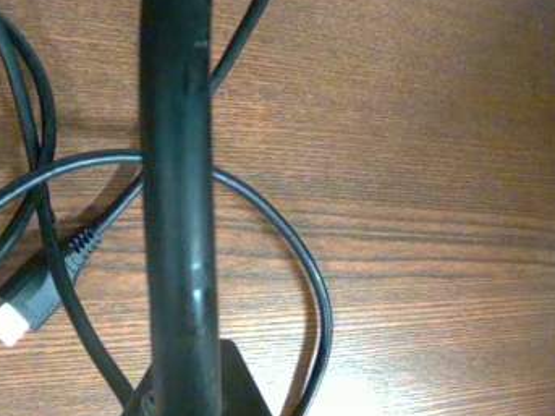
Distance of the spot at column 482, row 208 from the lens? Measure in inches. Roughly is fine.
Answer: Looks like 13 in.
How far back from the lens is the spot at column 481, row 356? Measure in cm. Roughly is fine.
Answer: I'd say 31 cm.
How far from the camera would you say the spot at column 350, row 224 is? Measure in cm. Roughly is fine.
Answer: Around 27 cm.
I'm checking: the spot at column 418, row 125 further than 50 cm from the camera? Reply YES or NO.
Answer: NO
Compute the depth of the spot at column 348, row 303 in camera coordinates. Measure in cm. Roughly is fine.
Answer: Its depth is about 27 cm.
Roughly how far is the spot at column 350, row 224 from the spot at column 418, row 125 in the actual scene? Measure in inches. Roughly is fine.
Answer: They're about 3 in apart.
